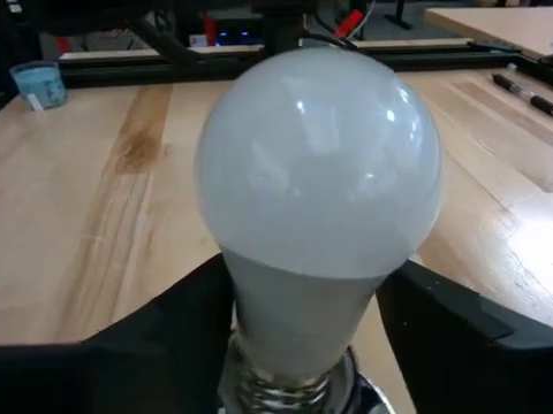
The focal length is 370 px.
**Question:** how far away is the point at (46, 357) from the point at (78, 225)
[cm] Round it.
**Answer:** 27 cm

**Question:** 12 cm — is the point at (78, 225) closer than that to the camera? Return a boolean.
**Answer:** false

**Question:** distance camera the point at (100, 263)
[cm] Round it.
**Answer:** 24 cm

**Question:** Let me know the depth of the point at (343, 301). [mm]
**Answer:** 74 mm

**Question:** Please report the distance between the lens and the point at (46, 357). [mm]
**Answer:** 36 mm

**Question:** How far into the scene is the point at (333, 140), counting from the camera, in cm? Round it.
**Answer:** 6 cm

